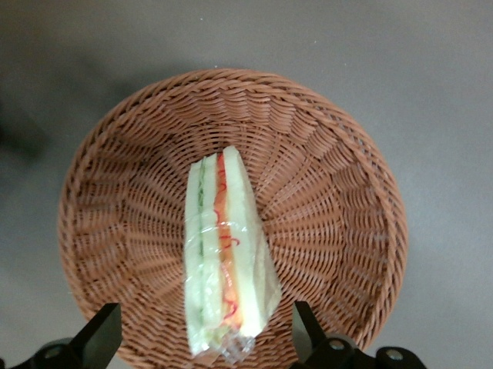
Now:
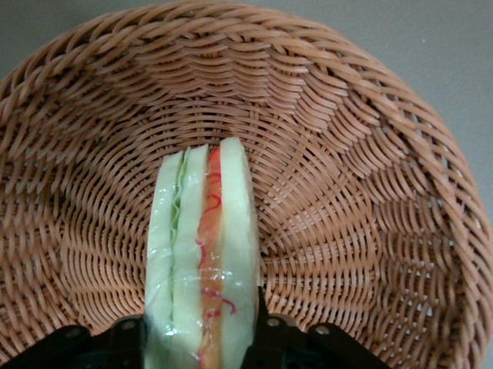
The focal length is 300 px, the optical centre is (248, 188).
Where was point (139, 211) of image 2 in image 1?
[176, 204]
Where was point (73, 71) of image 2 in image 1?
[130, 121]
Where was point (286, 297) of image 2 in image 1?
[284, 247]
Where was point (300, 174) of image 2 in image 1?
[279, 162]
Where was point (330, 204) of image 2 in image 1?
[302, 179]
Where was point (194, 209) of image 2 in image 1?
[215, 192]
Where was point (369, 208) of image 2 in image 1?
[328, 178]
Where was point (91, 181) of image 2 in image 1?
[141, 189]
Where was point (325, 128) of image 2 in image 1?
[290, 130]
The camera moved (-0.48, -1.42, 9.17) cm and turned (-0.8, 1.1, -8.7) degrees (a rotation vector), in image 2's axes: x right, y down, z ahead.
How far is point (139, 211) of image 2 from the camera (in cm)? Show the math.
Match in image 1: (176, 204)
Lens distortion: small
Without the rotation = (176, 204) rotated by (0.8, -1.1, 8.7) degrees = (169, 188)
Parallax in x = 169 - 139 = 30 px
Pixels from centre = 169 - 248 = -79 px
Depth = (focal length * move right - pixels from centre * move ahead) / parallax = (300 * (-0.48) - (-79) * 9.17) / 30 = (-144 - (-724.43)) / 30 = 580.43 / 30 = 19.3 cm
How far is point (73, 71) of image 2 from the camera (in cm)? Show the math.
Match in image 1: (130, 121)
Lens distortion: small
Without the rotation = (130, 121) rotated by (0.8, -1.1, 8.7) degrees = (135, 98)
Parallax in x = 135 - 73 = 62 px
Pixels from centre = 135 - 248 = -113 px
Depth = (focal length * move right - pixels from centre * move ahead) / parallax = (300 * (-0.48) - (-113) * 9.17) / 62 = (-144 - (-1036.21)) / 62 = 892.21 / 62 = 14.4 cm
